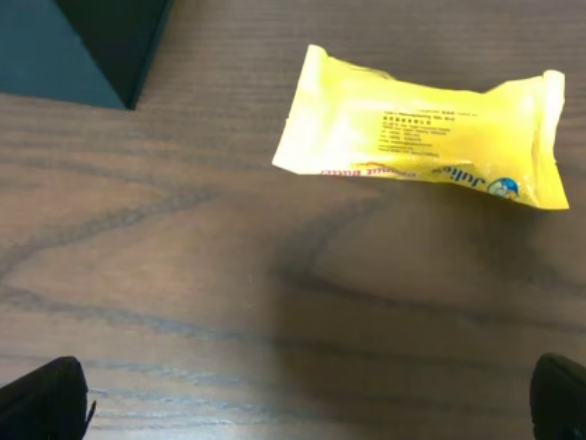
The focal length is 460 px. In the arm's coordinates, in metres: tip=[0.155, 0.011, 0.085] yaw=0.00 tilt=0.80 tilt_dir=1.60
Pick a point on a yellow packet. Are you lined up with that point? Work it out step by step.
Yellow packet: at (376, 126)
Going straight down, the gripper lands at: (307, 395)
Offset right in the image ≈ 0.030 m
Offset up in the image ≈ 0.112 m
Image right, in the arm's axes = (cos(yaw), sin(yaw)) = (cos(0.00), sin(0.00)) = (1.000, 0.000)
Image up, in the arm's axes = (-sin(yaw), cos(yaw)) = (0.000, 1.000)
Move = offset right * image right + offset up * image up = 0.030 * (1.000, 0.000) + 0.112 * (0.000, 1.000) = (0.030, 0.112) m
Goal = tip + move = (0.155, 0.011) + (0.030, 0.112) = (0.185, 0.123) m
Distance to move = sqrt(0.030^2 + 0.112^2) = 0.116 m
Lined up (within 0.02 m)? 0.116 >= 0.02, so no
